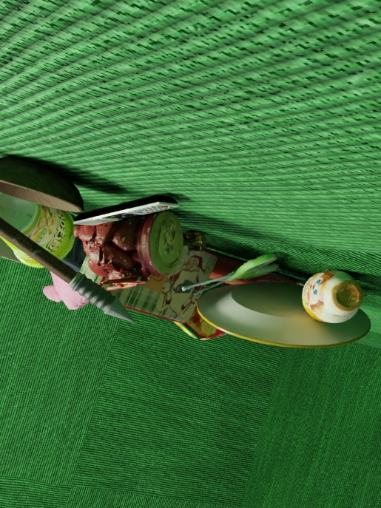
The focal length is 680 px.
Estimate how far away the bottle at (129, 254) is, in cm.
74.6
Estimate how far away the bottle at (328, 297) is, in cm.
80.0
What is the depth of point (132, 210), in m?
0.659
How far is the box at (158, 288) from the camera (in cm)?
89.7
